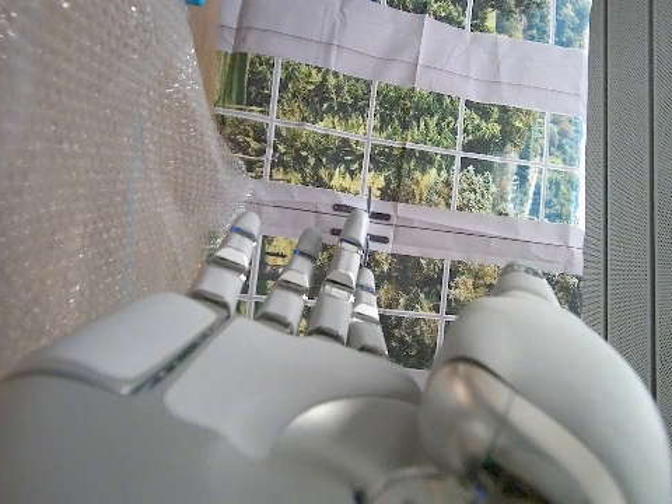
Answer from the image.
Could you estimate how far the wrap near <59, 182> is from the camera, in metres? 0.255 metres
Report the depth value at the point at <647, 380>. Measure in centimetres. 104.9 centimetres
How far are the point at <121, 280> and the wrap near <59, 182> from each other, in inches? 4.6 inches
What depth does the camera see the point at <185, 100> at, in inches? 15.7 inches
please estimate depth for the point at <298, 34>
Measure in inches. 25.7 inches
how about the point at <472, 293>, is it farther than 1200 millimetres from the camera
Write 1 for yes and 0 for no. 0
